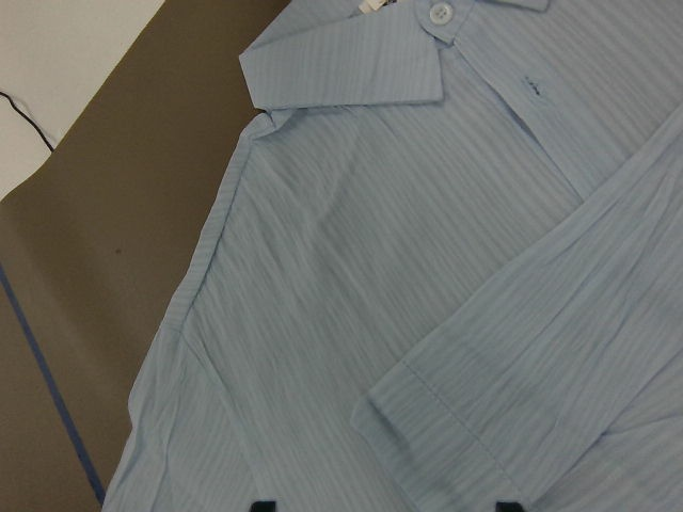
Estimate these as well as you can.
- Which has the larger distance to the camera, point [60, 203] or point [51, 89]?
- Point [51, 89]
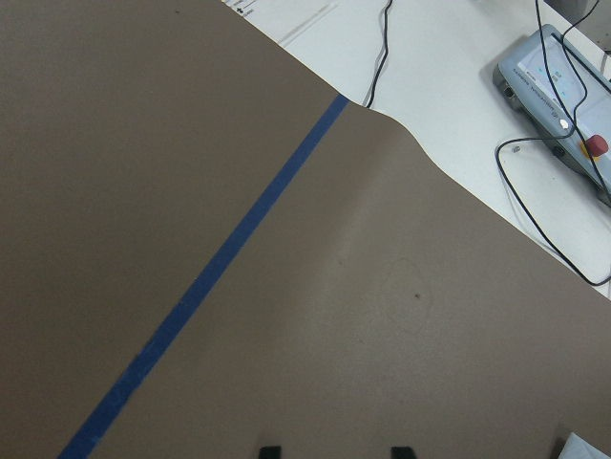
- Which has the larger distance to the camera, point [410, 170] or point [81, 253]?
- Point [410, 170]
